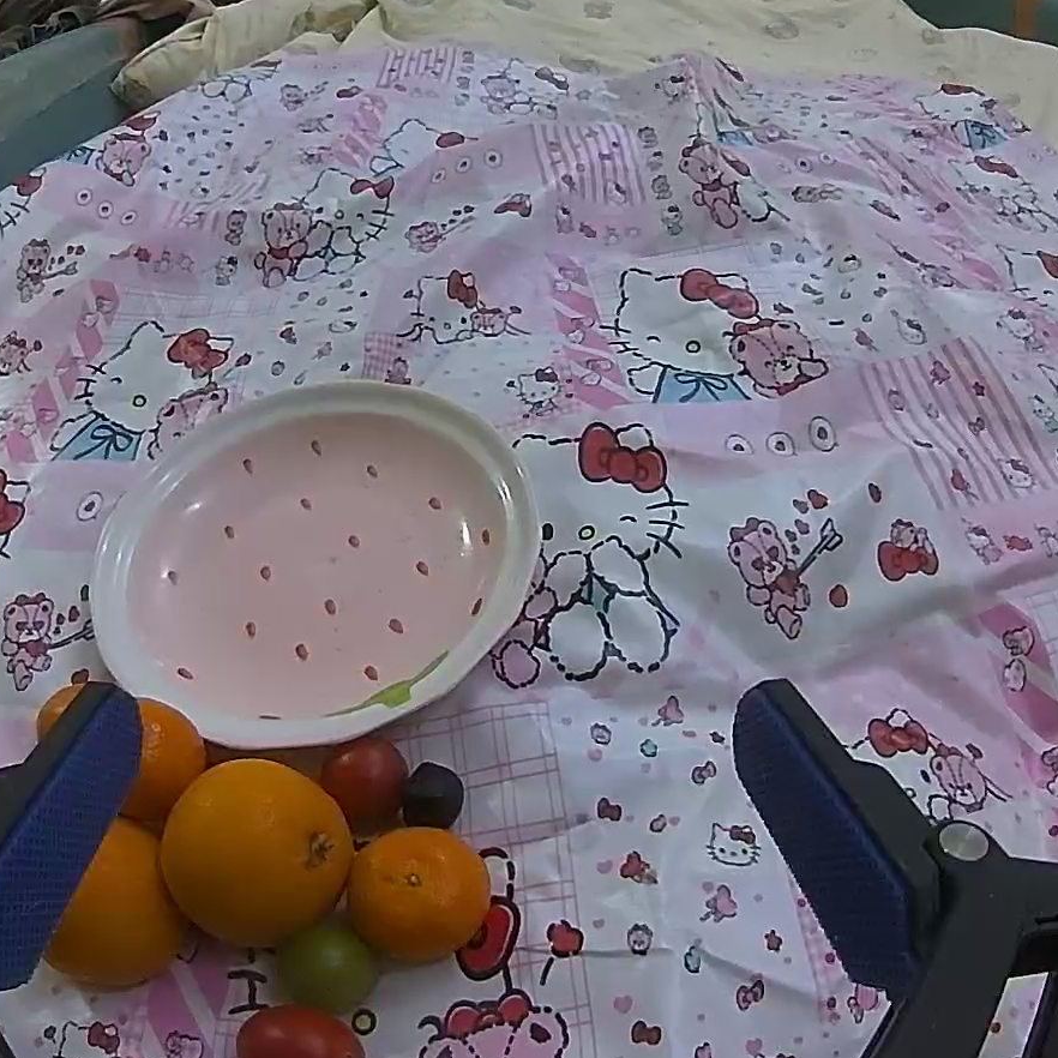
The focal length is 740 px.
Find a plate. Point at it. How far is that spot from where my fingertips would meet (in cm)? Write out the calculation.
Where the fingertips would meet: pixel (443, 686), depth ~ 12.9 cm
Plate: pixel (330, 552), depth ~ 33.7 cm
Ahead = object depth - fingertip depth = 33.7 - 12.9 = 20.8 cm
Right of the fingertips ~ -5.0 cm
Down from the fingertips ~ -0.4 cm
Straight-line distance = sqrt(ahead**2 + right**2 + down**2) = sqrt(20.8**2 + (-5.0)**2 + (-0.4)**2) = 21.4 cm
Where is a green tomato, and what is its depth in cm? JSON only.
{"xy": [330, 969], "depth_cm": 18.5}
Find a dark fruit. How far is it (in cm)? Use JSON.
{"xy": [362, 774], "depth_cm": 23.6}
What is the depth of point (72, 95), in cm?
63.8
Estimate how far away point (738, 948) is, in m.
0.18
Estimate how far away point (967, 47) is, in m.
0.70
